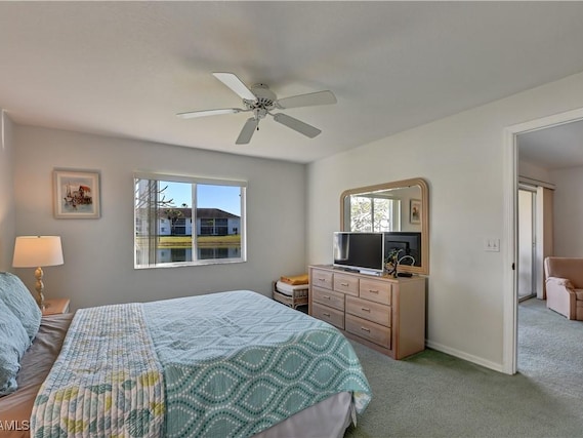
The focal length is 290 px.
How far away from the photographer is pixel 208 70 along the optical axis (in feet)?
6.89

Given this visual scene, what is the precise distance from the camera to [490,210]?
2.75 metres

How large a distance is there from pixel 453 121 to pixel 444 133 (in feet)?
0.46

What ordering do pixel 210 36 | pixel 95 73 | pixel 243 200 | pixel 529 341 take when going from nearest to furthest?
pixel 210 36
pixel 95 73
pixel 529 341
pixel 243 200

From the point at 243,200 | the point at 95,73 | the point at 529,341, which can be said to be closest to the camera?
the point at 95,73

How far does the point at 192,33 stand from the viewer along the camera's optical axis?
169 cm

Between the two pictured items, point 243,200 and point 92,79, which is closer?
point 92,79

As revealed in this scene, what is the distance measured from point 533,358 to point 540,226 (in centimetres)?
343

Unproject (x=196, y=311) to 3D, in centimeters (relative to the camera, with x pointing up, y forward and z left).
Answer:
(-75, 236, 77)

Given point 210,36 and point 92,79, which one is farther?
point 92,79

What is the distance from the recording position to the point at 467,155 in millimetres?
2917

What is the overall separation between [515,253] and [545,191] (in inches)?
154

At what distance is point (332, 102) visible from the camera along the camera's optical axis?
200 centimetres

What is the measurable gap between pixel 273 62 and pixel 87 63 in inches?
49.9

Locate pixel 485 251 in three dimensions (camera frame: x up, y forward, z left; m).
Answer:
(-0.31, 2.79, -1.82)

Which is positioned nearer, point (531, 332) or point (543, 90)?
point (543, 90)

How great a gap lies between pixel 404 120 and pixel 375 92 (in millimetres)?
830

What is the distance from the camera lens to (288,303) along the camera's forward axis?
4387 millimetres

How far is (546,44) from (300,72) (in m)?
1.55

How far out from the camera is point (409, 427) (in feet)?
6.31

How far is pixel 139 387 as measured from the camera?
1.29 m

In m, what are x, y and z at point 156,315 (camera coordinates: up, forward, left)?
(-0.75, 2.27, 1.06)

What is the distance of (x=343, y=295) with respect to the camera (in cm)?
355
